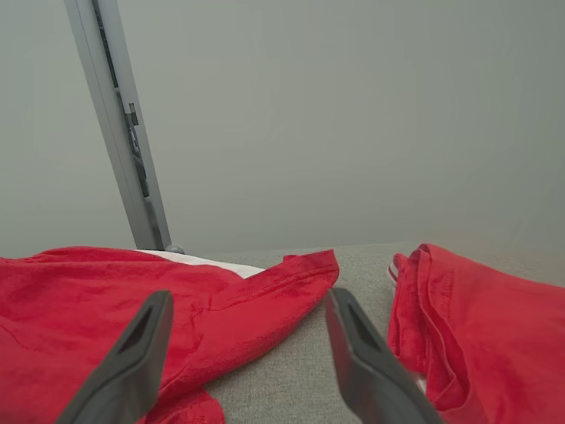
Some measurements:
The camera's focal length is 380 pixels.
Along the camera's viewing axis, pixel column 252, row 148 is 0.629 m out.
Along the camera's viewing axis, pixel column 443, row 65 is 0.579 m out.
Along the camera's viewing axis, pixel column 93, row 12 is 0.568 m out.
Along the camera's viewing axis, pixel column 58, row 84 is 0.588 m out.
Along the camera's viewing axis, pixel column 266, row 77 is 0.591 m out.
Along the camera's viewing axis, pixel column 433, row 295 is 0.240 m out.
